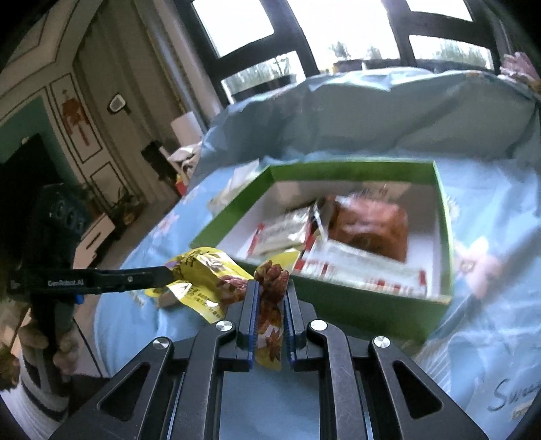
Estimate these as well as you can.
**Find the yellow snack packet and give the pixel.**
x=206, y=270

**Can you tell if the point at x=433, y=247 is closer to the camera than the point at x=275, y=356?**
No.

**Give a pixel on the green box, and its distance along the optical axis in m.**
x=355, y=304, 0.14 metres

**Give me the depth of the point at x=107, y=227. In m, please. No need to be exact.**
1.69

